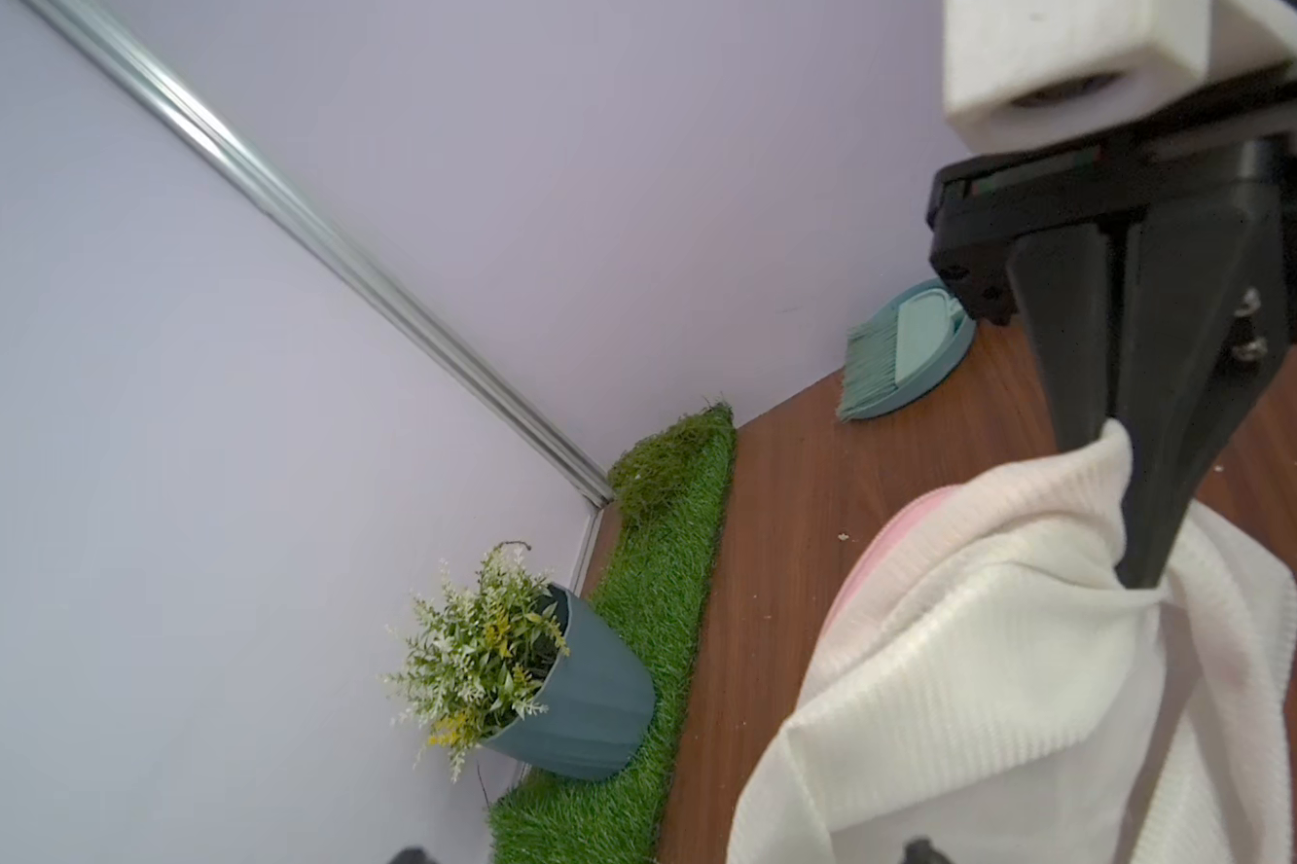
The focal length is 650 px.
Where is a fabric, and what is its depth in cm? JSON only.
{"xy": [1033, 714], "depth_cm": 12.9}
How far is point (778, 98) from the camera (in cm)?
55.2
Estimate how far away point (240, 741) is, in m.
0.504
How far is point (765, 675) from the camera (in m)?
0.514
